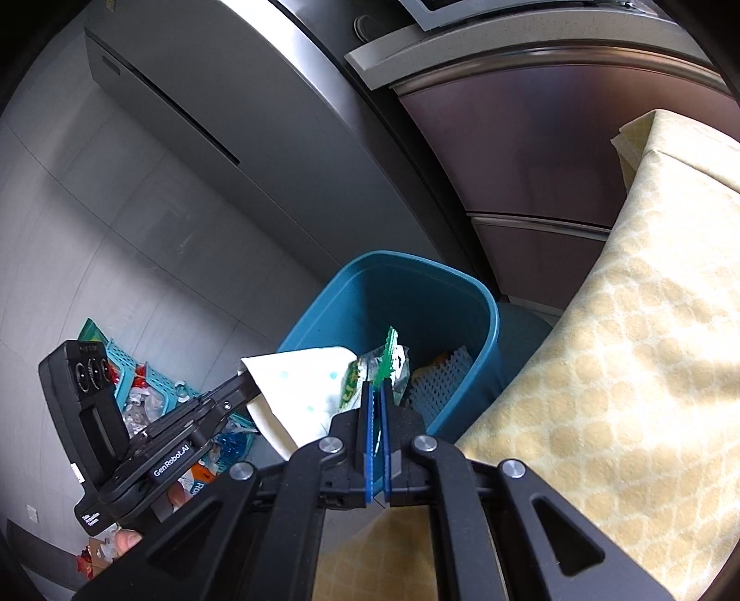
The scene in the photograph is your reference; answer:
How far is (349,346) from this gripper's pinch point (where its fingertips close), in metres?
0.25

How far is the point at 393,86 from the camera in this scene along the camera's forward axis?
37.8 cm

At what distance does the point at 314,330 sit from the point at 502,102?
436 millimetres

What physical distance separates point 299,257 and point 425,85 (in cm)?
107.7

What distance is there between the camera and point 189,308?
1122mm

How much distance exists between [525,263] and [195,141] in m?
1.09

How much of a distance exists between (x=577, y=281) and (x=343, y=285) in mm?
568

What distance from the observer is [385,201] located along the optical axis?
1.938 ft

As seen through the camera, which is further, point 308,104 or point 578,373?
point 308,104

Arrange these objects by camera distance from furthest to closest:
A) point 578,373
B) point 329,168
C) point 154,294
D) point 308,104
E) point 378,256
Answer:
point 154,294
point 329,168
point 308,104
point 378,256
point 578,373

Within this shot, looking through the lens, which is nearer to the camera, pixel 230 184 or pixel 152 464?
pixel 152 464

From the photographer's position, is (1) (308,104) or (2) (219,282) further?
(2) (219,282)

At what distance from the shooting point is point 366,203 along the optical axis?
0.64 metres

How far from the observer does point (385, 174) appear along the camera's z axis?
50.8cm

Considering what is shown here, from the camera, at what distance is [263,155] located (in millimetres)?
638

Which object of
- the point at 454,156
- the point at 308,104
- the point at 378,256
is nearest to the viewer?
the point at 378,256

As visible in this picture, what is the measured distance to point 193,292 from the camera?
111.4cm

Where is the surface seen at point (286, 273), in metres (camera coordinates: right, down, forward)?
(-0.437, -0.240, 1.396)

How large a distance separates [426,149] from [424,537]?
63.9 centimetres

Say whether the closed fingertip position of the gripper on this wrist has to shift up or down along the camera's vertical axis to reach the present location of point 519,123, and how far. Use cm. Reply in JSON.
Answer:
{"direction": "up", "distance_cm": 34.6}

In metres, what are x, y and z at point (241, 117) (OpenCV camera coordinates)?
(-0.320, -0.496, 0.507)

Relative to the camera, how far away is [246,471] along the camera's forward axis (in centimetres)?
6.6

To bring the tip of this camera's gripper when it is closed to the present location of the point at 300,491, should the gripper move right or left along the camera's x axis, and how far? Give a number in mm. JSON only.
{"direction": "left", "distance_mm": 19}

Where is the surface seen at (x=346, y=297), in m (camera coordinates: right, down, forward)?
(-0.032, -0.029, 0.347)

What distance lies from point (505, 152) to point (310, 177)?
471 mm

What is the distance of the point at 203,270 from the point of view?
1.12 metres

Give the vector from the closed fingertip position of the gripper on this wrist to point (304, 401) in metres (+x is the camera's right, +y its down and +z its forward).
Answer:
(-0.049, 0.020, 0.060)
